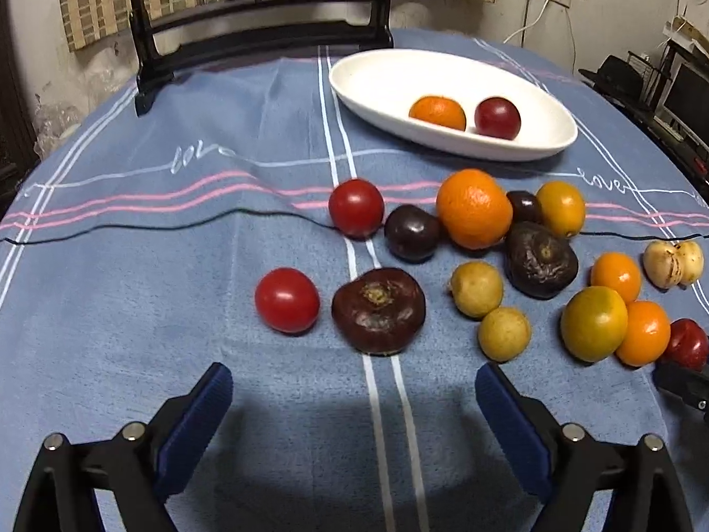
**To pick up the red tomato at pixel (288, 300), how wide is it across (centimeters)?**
I'd estimate 2.9 centimeters.

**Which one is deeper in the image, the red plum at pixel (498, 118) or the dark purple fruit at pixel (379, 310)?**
It would be the red plum.

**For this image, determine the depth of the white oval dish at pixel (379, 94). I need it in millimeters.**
The depth is 296 millimeters.

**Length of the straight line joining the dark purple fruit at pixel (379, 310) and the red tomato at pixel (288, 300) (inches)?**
About 1.5 inches, straight-line.

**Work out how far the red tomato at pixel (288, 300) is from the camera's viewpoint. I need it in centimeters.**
It's roughly 13.6 centimeters from the lens.

